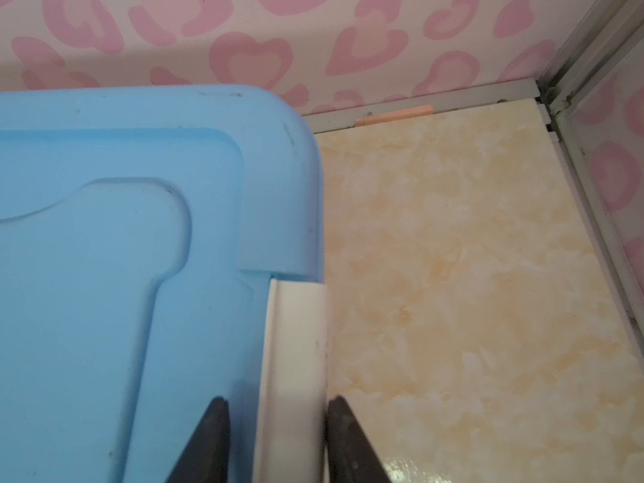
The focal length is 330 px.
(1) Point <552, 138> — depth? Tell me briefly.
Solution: The distance from the camera to point <552, 138> is 33.9 cm.
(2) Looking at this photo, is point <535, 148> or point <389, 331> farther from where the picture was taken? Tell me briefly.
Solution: Ranking point <535, 148> and point <389, 331> by depth, the farther comes out as point <535, 148>.
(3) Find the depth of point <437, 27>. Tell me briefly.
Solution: Looking through the camera, point <437, 27> is about 28.4 cm away.
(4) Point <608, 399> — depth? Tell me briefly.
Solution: Measured from the camera, point <608, 399> is 26.3 cm away.
